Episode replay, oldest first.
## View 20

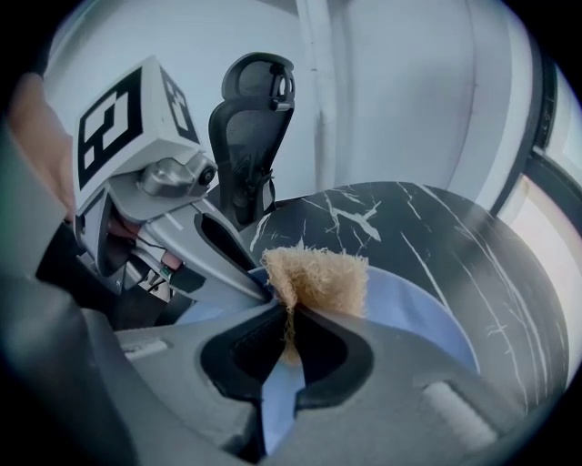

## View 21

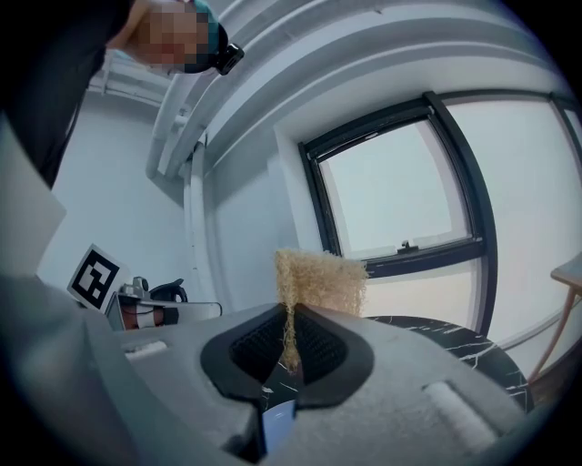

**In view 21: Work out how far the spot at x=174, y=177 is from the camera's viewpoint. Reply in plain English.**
103.6cm from the camera.

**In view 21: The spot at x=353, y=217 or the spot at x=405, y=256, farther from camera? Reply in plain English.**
The spot at x=353, y=217 is deeper.

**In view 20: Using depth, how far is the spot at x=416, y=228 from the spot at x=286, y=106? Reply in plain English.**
Roughly 54.9cm in a straight line.

